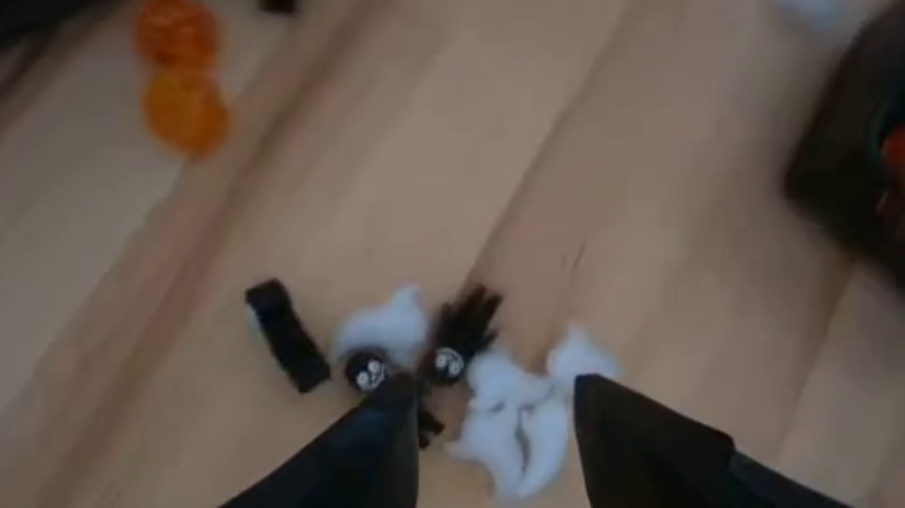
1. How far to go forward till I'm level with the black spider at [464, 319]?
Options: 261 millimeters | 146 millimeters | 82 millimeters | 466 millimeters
82 millimeters
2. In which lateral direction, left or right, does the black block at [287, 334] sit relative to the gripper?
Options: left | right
left
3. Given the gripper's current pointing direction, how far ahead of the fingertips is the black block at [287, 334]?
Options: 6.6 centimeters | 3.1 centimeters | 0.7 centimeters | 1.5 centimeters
6.6 centimeters
